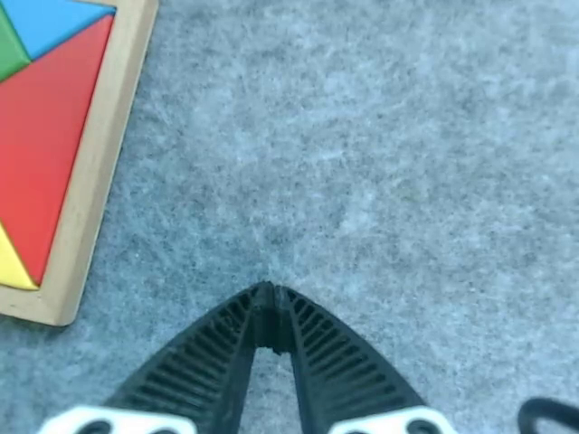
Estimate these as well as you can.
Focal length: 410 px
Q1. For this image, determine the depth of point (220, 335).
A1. 10.0 cm

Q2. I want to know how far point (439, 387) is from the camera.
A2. 12.7 cm

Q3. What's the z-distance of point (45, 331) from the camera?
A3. 13.5 cm

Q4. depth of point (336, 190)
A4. 13.7 cm

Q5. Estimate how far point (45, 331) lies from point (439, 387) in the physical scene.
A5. 12.8 cm

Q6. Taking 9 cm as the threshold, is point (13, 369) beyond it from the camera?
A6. yes

